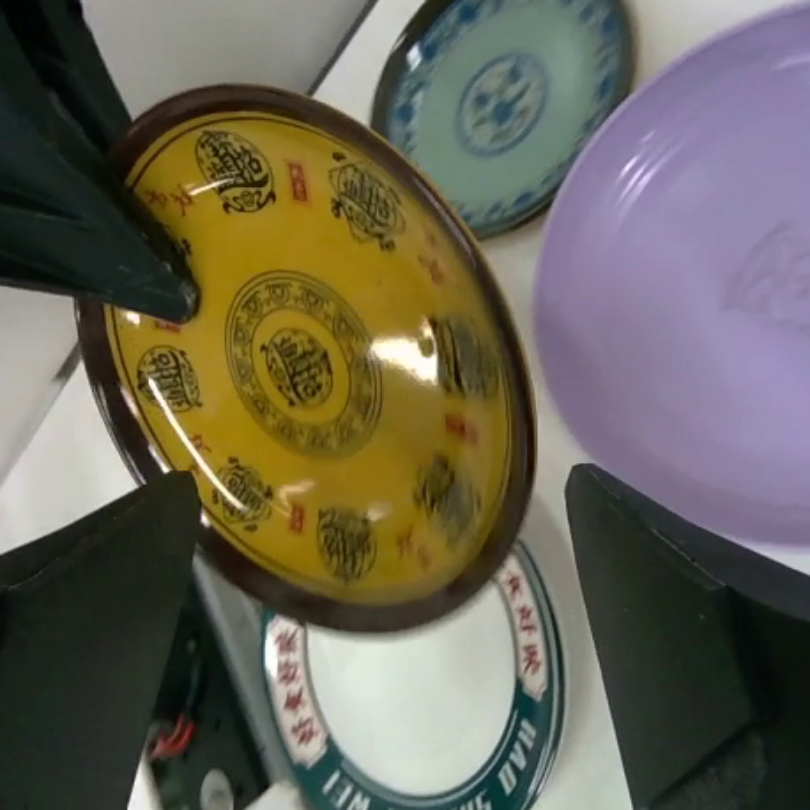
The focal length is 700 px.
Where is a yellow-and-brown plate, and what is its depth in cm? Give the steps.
Position in the image: (342, 395)
Edge pixels: (122, 142), (492, 573)
Size in pixels = √((492 − 122)² + (573 − 142)²) = 568 px
Physical size ≈ 14.3 cm
Distance from the camera = focal length × physical size / size in pixels = 700 × 14.3 / 568 = 17.6 cm
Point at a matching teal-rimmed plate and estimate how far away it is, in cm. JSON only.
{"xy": [329, 681], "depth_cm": 36.5}
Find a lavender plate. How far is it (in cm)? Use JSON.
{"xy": [754, 269], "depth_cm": 26.8}
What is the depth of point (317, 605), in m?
0.21
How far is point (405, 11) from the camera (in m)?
0.42
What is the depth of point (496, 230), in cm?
33.7
